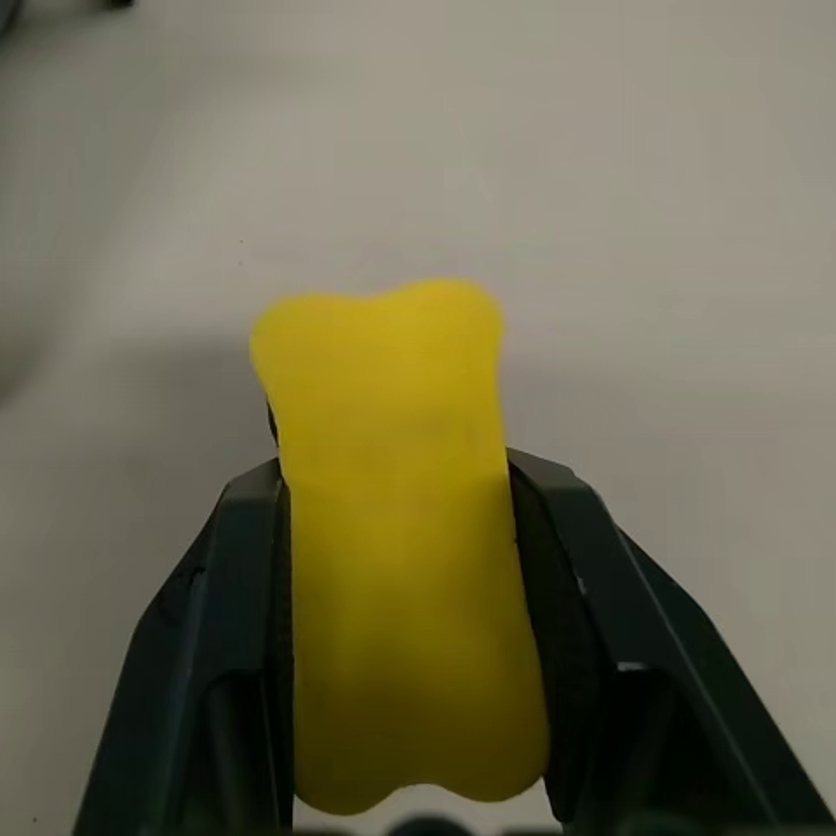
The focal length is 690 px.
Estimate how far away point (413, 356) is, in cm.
9.6
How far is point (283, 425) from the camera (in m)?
0.090
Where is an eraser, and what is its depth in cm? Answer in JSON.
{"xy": [404, 559], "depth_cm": 8.1}
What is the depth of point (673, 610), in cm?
6.4
